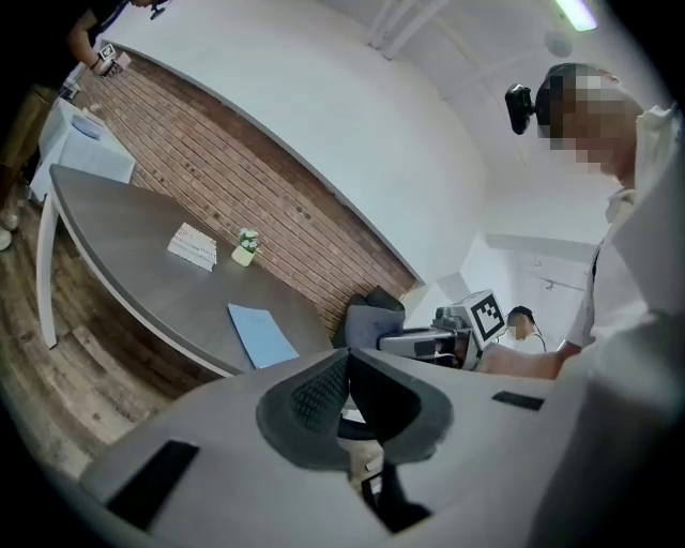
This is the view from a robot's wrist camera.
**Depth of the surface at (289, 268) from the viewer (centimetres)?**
103.8 centimetres

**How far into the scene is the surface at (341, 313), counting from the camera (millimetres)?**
1244 millimetres

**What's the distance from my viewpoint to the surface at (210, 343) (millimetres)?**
254 millimetres

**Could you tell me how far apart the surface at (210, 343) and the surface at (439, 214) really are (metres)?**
1.549 metres

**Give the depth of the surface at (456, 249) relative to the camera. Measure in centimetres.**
124.6 centimetres

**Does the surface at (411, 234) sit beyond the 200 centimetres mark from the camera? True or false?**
False

